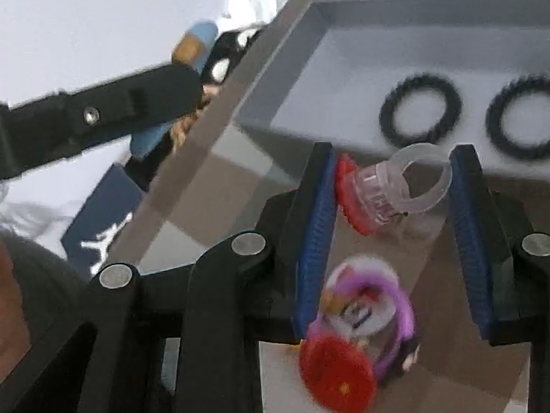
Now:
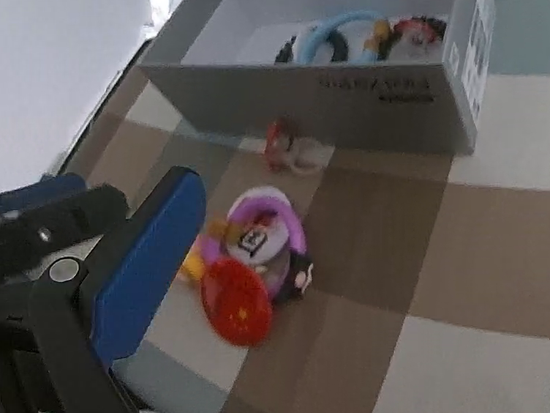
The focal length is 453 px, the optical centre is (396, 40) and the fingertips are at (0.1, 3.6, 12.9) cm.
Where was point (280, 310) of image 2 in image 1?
[383, 388]
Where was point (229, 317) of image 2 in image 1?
[329, 388]
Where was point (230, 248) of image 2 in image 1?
[332, 319]
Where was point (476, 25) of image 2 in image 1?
out of view
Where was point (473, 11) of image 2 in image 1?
out of view
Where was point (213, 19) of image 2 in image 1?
[310, 63]
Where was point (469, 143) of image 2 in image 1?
out of view
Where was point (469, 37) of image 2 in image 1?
out of view
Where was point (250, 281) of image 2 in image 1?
[354, 357]
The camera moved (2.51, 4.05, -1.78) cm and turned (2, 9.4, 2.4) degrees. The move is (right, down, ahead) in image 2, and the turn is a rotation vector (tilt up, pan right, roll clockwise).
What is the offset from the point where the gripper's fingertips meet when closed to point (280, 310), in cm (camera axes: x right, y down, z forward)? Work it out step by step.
In image 1: (383, 388)
Lens distortion: too large to triangulate
Depth by eye ≈ 16.8 cm
Right of the camera ≈ -5.1 cm
Down from the camera ≈ 11.8 cm
From the fingertips = (right, down, depth) − fingertips = (-5.1, 11.8, 16.8) − (0.1, 3.6, 12.9) = (-5.2, 8.2, 3.9) cm
Would the fingertips close on that exact spot? no
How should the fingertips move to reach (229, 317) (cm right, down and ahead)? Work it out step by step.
In image 1: (329, 388)
Lens distortion: too large to triangulate
Depth by eye ≈ 15.9 cm
Right of the camera ≈ -7.2 cm
Down from the camera ≈ 12.0 cm
From the fingertips = (right, down, depth) − fingertips = (-7.2, 12.0, 15.9) − (0.1, 3.6, 12.9) = (-7.3, 8.4, 3.0) cm
Would the fingertips close on that exact spot? no
